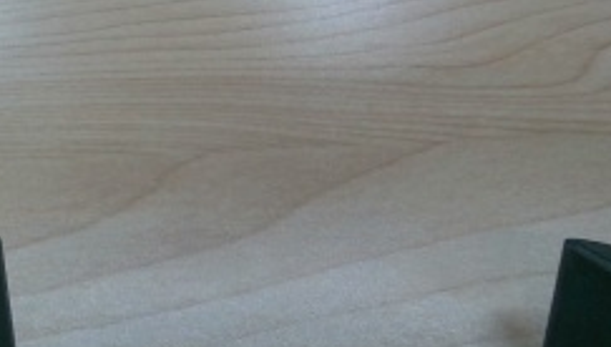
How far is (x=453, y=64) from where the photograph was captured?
14.2cm

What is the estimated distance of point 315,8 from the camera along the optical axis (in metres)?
0.153

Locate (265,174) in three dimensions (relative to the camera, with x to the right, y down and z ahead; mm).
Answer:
(-10, 0, 126)

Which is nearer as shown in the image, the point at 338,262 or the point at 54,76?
the point at 338,262

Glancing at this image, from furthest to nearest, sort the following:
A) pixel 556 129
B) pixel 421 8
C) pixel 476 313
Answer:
pixel 421 8 → pixel 556 129 → pixel 476 313

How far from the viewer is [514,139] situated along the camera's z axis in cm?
13.0

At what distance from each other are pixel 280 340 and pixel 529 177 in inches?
2.53

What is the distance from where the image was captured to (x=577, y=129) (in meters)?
0.132

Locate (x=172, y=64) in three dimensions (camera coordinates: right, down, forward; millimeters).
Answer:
(-36, -29, 145)

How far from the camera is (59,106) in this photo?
138 mm

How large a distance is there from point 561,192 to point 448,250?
28 millimetres

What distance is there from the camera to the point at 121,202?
0.123m

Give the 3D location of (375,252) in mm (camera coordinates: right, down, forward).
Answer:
(14, 17, 116)

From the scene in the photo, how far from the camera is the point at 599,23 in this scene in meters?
0.148

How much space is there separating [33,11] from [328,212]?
109 mm

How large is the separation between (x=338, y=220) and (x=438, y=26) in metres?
0.061

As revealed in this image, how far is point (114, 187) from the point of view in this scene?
0.411 ft

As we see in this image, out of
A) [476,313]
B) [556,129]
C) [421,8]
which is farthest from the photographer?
[421,8]

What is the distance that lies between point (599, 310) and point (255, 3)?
0.114m

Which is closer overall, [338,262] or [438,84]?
[338,262]

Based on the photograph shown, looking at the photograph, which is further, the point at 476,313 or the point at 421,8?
the point at 421,8

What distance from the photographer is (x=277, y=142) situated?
0.131 m

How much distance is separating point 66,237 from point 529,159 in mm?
105
